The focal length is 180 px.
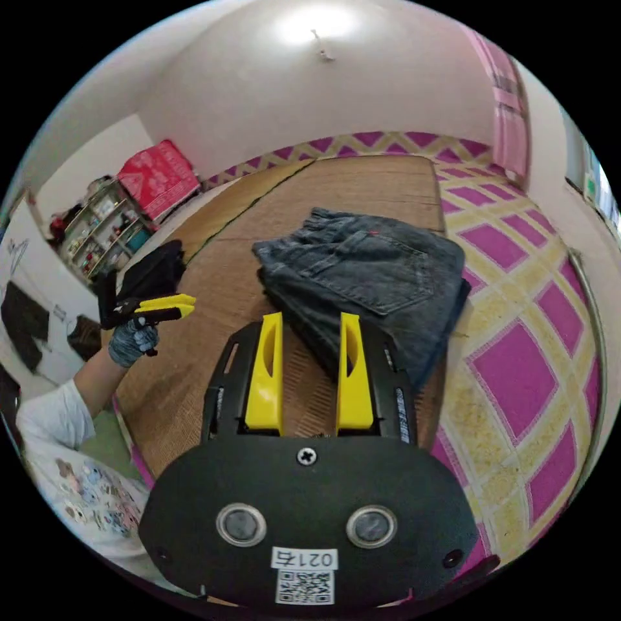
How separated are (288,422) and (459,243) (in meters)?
0.621

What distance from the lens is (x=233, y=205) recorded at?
3.653ft

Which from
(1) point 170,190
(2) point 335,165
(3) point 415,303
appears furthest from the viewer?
(1) point 170,190

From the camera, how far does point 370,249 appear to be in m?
0.379

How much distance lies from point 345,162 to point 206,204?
1.479m

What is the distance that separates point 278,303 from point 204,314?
0.904ft

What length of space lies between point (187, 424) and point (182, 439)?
1.53 inches

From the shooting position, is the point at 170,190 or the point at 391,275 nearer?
the point at 391,275

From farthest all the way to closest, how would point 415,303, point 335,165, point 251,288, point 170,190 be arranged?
1. point 170,190
2. point 335,165
3. point 251,288
4. point 415,303

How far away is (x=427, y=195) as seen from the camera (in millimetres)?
596

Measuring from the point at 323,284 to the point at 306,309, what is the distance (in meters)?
0.058

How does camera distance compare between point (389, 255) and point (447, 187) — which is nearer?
point (389, 255)

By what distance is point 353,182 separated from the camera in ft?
2.698

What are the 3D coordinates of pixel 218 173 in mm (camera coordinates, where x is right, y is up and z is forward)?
(-1386, 2077, 1967)

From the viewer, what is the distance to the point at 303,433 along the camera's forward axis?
0.265 m

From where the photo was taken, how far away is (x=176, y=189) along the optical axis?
1.920 metres

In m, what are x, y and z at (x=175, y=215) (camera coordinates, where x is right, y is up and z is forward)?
(-2.093, 1.538, 2.066)

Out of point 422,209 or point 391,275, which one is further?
point 422,209

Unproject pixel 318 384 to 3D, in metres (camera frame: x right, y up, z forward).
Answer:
(0.007, -0.117, 0.308)

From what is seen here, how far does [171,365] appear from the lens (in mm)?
428

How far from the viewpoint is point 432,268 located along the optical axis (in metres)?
0.322

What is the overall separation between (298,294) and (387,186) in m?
0.774

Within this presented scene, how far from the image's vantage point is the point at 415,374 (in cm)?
22.9
